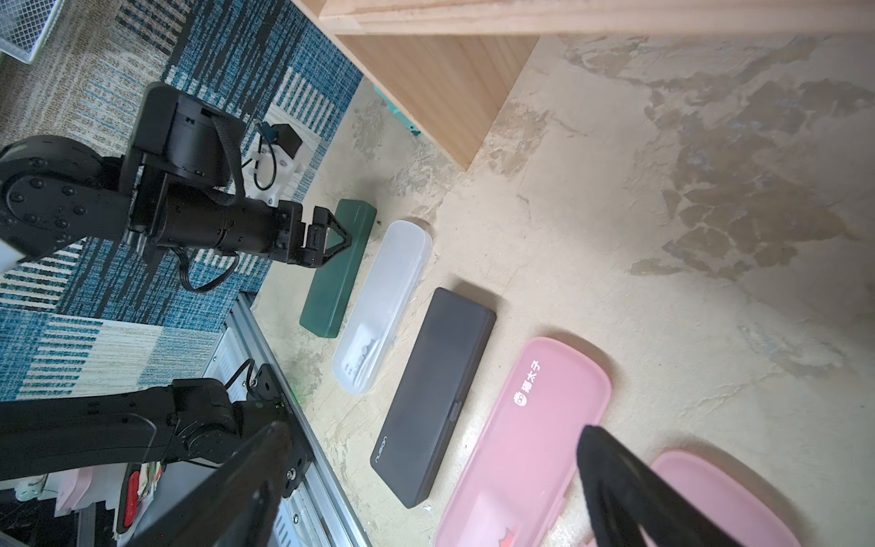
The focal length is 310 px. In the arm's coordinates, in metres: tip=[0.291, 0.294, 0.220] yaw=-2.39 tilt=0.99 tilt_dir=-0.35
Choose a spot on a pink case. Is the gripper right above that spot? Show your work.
Pink case: at (506, 504)
Where the gripper would land: (570, 423)
Gap right in the picture ≈ -0.060 m
Gap up in the picture ≈ -0.059 m
Picture right, in the arm's axes = (cos(yaw), sin(yaw)) = (cos(-2.39), sin(-2.39)) = (-0.731, -0.683)
Picture up, in the arm's axes = (-sin(yaw), cos(yaw)) = (0.683, -0.731)
Move = gap right × picture right + gap up × picture up = -0.060 × (-0.731, -0.683) + (-0.059) × (0.683, -0.731) = (0.004, 0.084) m
Goal = tip + move = (0.291, 0.294) + (0.004, 0.084) = (0.295, 0.378) m
Distance to move = √(0.004² + 0.084²) = 0.084 m
Lined up (within 0.02 m)? 0.084 ≥ 0.02, so no
